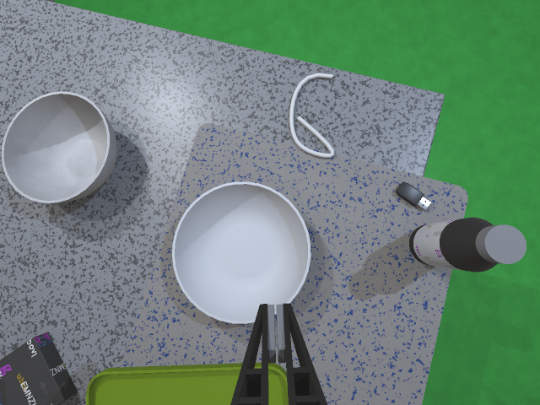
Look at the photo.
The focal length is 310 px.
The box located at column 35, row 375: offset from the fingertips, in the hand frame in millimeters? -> The fingertips will meet the box located at column 35, row 375 after a gripper-frame move of 285 mm to the left, 276 mm down and 168 mm forward.
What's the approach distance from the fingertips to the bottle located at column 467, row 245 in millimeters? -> For the fingertips to be even with the bottle located at column 467, row 245, the arm must advance 138 mm.
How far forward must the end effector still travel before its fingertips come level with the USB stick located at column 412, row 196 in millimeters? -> The USB stick located at column 412, row 196 lies ahead of the gripper tips, along the gripper axis, by 263 mm.
